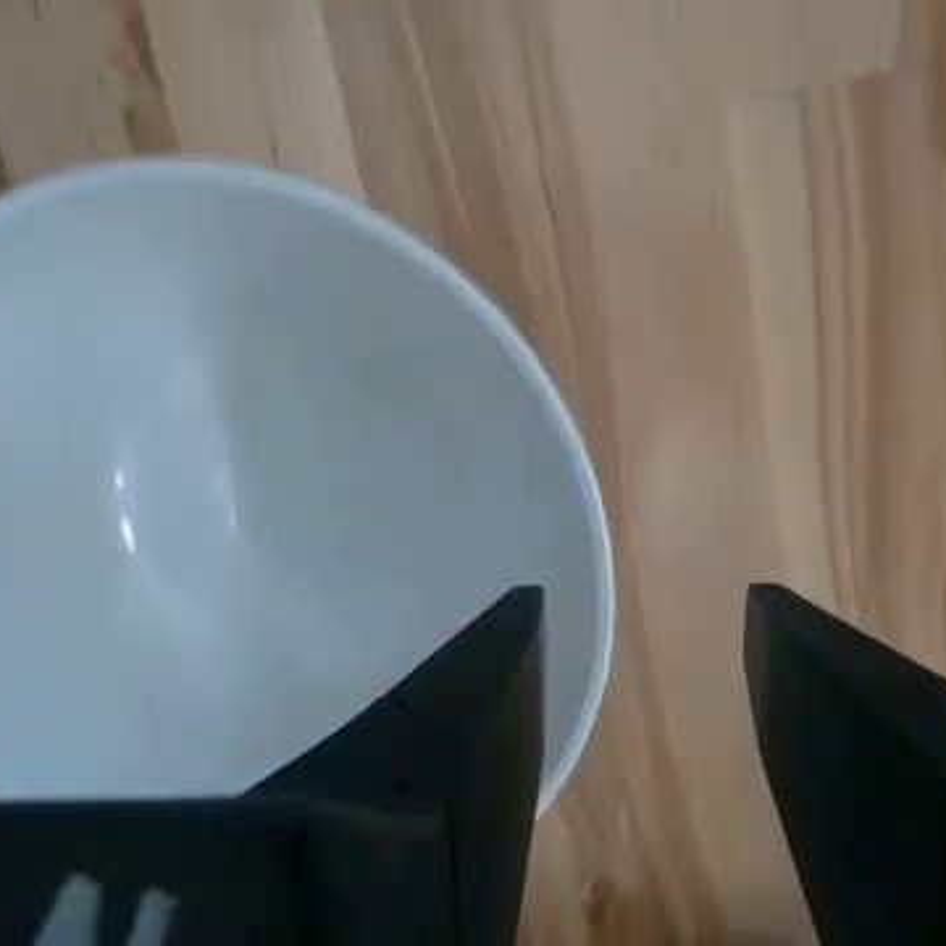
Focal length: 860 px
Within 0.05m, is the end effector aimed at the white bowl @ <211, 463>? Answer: no
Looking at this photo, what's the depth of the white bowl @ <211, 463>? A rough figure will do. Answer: 0.22m
